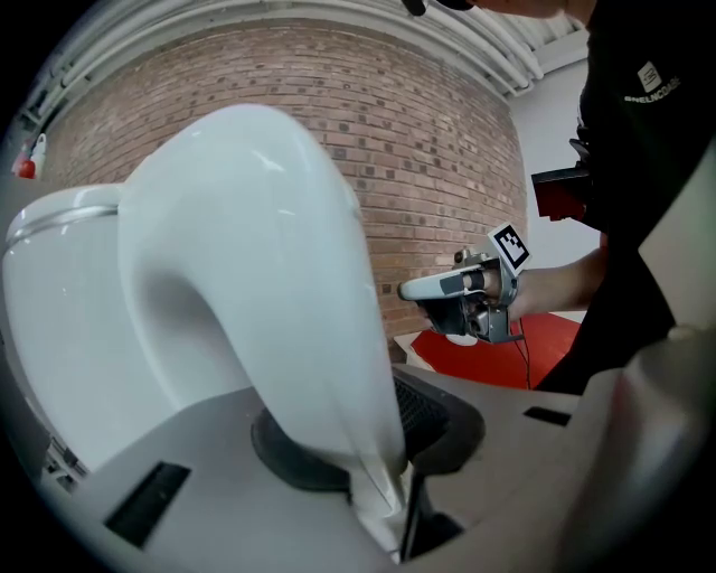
If I'm looking through this camera, how far away is the surface at <492, 233>? Use a full sentence.
The distance between the lens and the surface at <492, 233> is 18.2 centimeters.
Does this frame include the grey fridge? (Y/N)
N
Point to the curved white handle, then give the depth in cm.
<292, 292>, 4.8 centimeters
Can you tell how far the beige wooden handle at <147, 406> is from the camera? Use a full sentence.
There isn't a beige wooden handle in this view.
